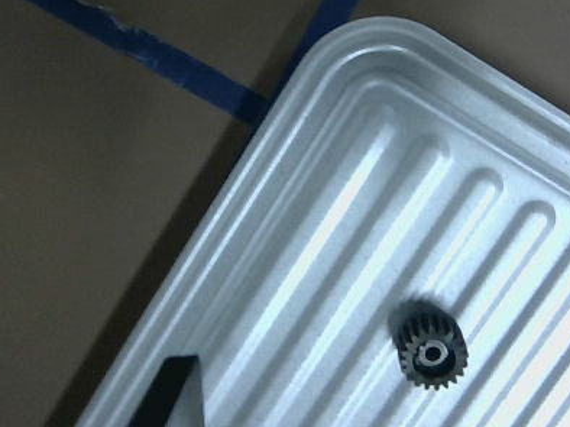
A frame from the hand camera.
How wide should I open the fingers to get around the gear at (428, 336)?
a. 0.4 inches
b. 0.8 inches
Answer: b.
